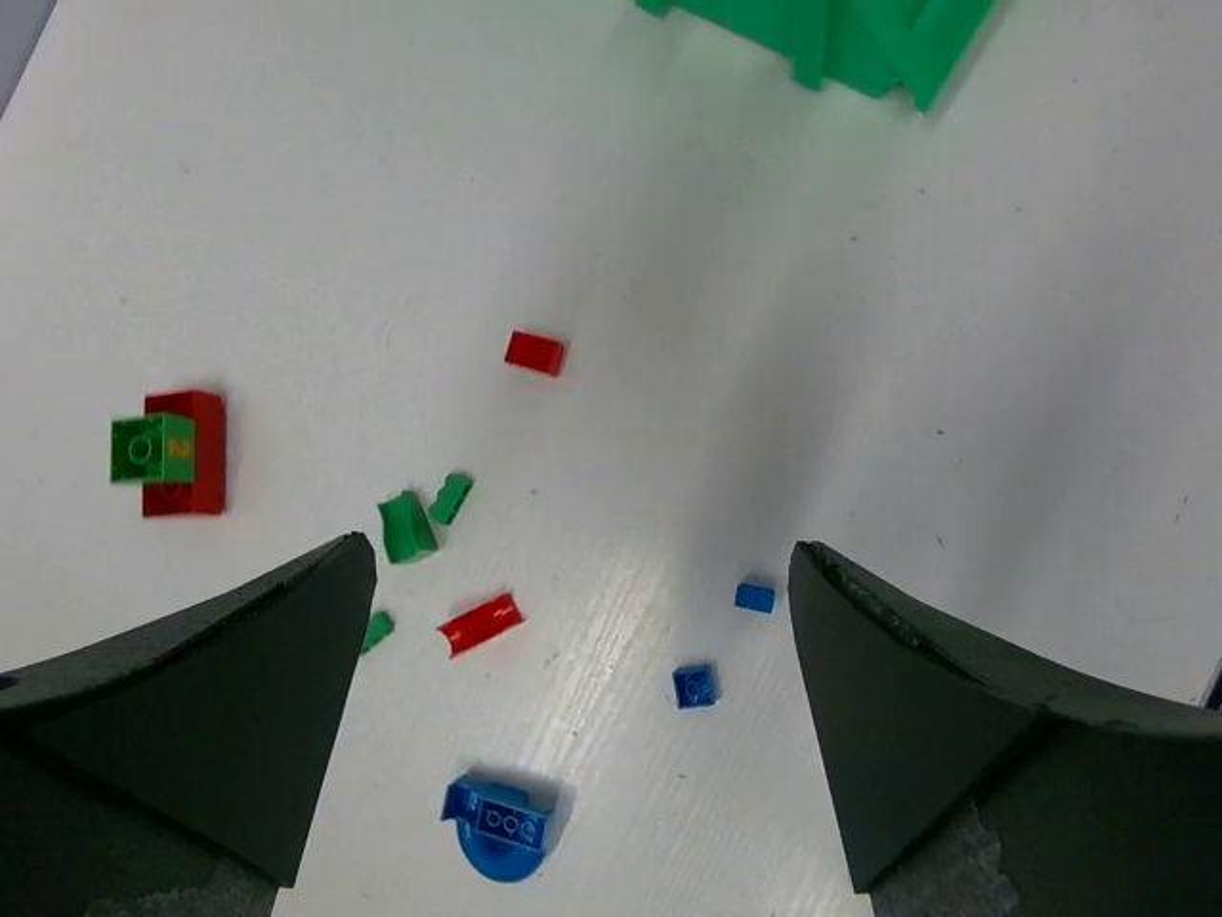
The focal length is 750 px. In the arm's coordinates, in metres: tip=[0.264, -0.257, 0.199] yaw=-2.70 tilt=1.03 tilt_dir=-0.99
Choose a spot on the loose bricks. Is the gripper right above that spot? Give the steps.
Loose bricks: at (535, 352)
Spot straight below the gripper: (694, 561)
Offset right in the image ≈ -0.073 m
Offset up in the image ≈ 0.096 m
Image right, in the arm's axes = (cos(yaw), sin(yaw)) = (cos(-2.70), sin(-2.70)) = (-0.904, -0.427)
Image up, in the arm's axes = (-sin(yaw), cos(yaw)) = (0.427, -0.904)
Move = offset right · image right + offset up · image up = -0.073 · (-0.904, -0.427) + 0.096 · (0.427, -0.904) = (0.107, -0.056) m
Goal = tip + move = (0.264, -0.257) + (0.107, -0.056) = (0.371, -0.313) m
Distance to move = √(0.107² + (-0.056)²) = 0.121 m
Lined up (within 0.02 m)? 0.121 ≥ 0.02, so no
